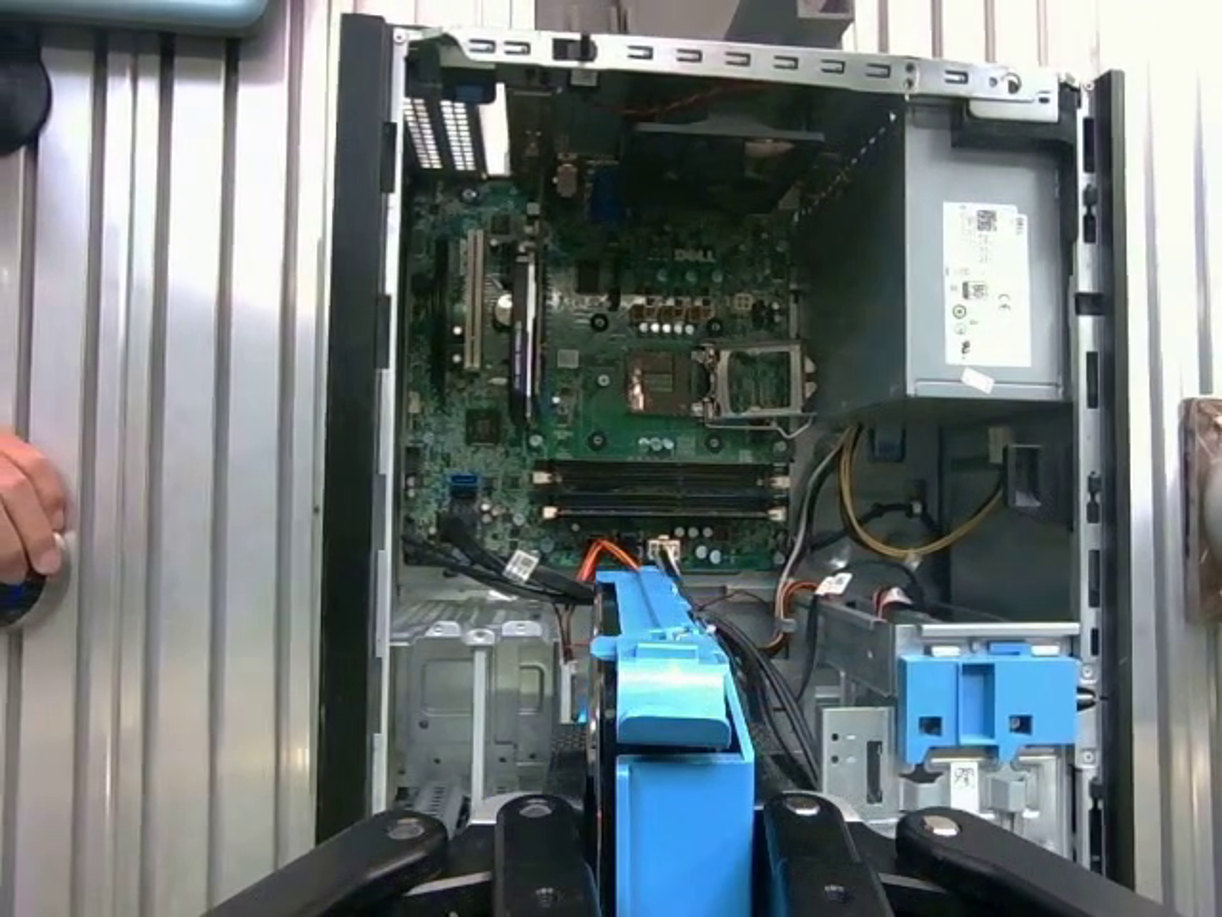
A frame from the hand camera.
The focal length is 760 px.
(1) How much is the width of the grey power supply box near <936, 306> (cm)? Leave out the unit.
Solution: 14.4
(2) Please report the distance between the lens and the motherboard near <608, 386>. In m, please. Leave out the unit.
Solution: 0.479
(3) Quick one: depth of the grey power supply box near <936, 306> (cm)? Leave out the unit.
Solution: 35.4
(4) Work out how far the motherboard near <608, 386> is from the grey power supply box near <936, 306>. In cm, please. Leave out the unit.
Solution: 20.0
